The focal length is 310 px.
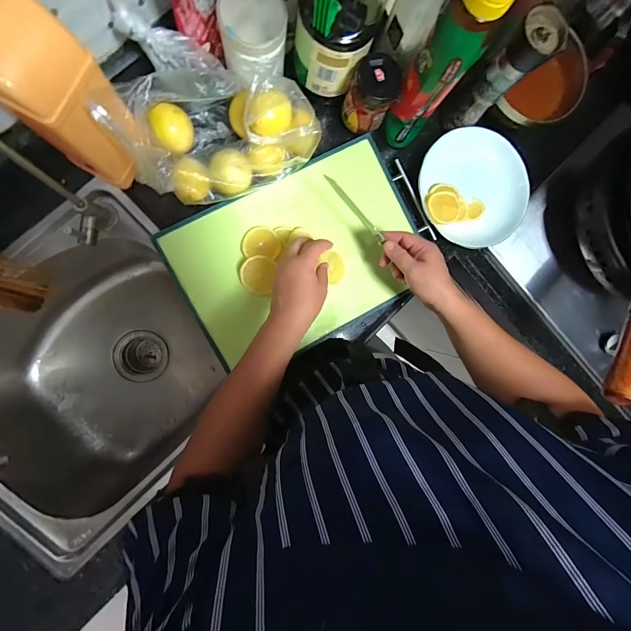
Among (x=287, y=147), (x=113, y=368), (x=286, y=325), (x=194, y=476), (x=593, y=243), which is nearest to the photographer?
(x=194, y=476)

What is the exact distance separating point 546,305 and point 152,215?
70.3 cm

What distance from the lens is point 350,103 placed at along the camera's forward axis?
18.25 inches

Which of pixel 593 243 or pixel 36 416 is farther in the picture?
pixel 36 416

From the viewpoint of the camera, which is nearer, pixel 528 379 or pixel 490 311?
pixel 528 379

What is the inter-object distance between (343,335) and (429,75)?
36.3 centimetres

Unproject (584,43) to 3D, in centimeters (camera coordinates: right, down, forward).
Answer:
(45.8, -46.4, 52.5)

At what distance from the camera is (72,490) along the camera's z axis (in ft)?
1.68

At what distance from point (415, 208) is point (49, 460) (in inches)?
30.90

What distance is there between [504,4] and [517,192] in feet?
0.98

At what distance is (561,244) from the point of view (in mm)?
587

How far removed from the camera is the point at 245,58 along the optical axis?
0.40 meters

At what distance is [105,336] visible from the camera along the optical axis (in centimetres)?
65.2

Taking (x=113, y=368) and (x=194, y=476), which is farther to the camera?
(x=113, y=368)

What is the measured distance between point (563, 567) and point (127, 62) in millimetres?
679

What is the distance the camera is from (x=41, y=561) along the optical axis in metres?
0.45

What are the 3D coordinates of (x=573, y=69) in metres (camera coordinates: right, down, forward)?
(0.435, -0.415, 0.519)

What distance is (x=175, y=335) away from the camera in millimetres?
676

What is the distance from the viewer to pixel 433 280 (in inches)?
15.73

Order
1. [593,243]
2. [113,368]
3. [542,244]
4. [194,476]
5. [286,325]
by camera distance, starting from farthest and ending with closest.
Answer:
[113,368] > [542,244] > [593,243] > [286,325] > [194,476]

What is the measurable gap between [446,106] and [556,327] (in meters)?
0.44

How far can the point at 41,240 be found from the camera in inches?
17.69

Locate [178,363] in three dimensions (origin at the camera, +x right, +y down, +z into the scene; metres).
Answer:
(-0.302, 0.106, 0.680)
